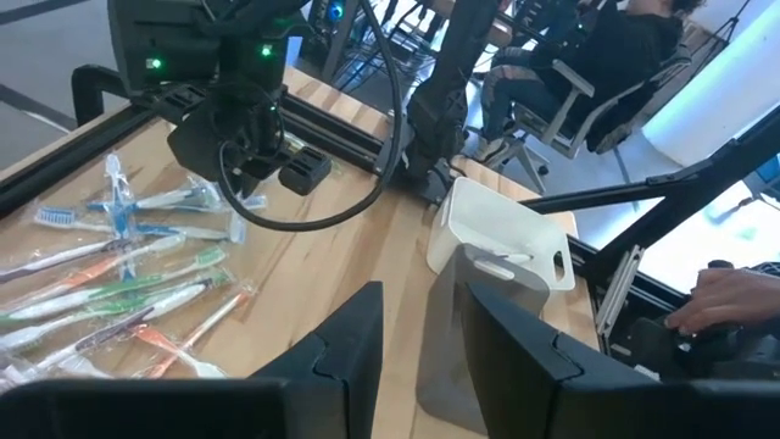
Distance between end-effector fingertips and the toothbrush at 101,248, in cm? Around 39.9 centimetres, I'd say.
